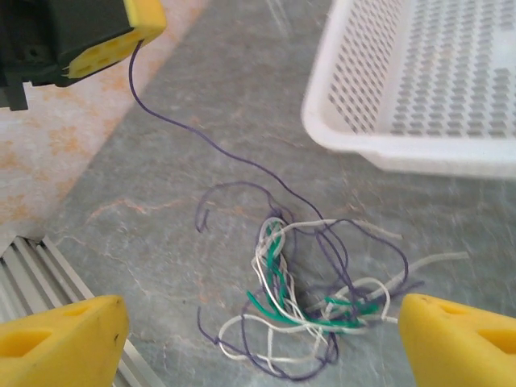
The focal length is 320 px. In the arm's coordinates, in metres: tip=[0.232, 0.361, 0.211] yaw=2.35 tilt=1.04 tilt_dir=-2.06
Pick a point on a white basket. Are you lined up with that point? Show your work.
White basket: pixel (411, 90)
Spot straight below the gripper: (374, 345)
Error right in the picture ≈ 0.078 m
Error up in the picture ≈ 0.229 m
Picture right, in the arm's axes = (cos(yaw), sin(yaw)) = (cos(2.35), sin(2.35)) = (-0.703, 0.711)
Picture up, in the arm's axes = (-sin(yaw), cos(yaw)) = (-0.711, -0.703)
Move = error right * picture right + error up * picture up = 0.078 * (-0.703, 0.711) + 0.229 * (-0.711, -0.703) = (-0.218, -0.106) m
Goal = tip + move = (0.232, 0.361) + (-0.218, -0.106) = (0.014, 0.255) m
Distance to move = sqrt((-0.218)^2 + (-0.106)^2) = 0.242 m
Lined up (within 0.02 m)? 0.242 >= 0.02, so no
